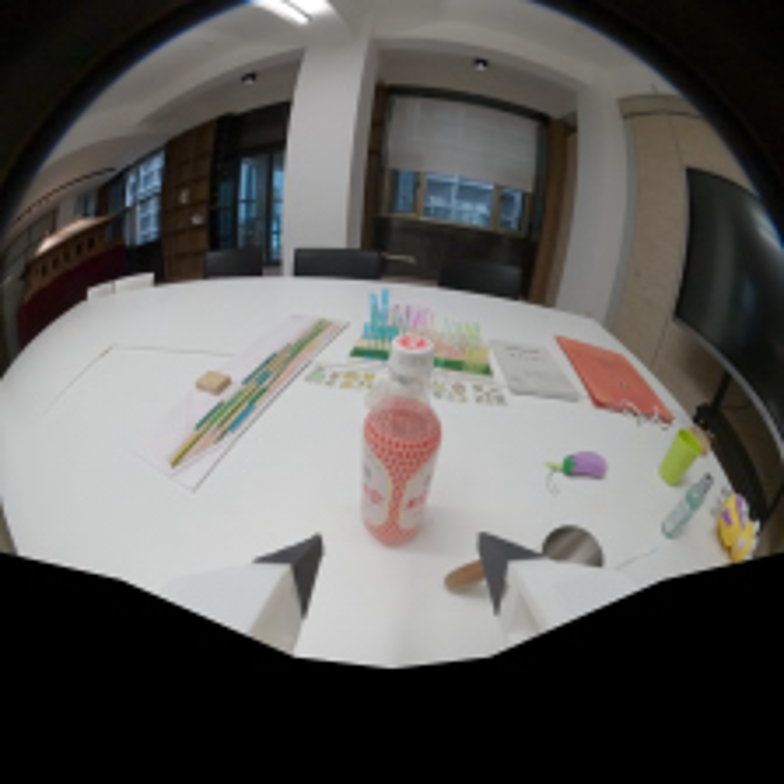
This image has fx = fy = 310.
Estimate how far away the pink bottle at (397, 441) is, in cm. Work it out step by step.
Actual size ≈ 5.6 cm
Endpoints: (365, 441), (439, 441)
Apparent size = 439 − 365 = 74 px
Depth = focal length × actual size ÷ apparent size = 310 × 5.6 ÷ 74 = 23.5 cm
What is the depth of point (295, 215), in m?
2.331
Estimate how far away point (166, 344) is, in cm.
66.3
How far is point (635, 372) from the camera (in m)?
0.729
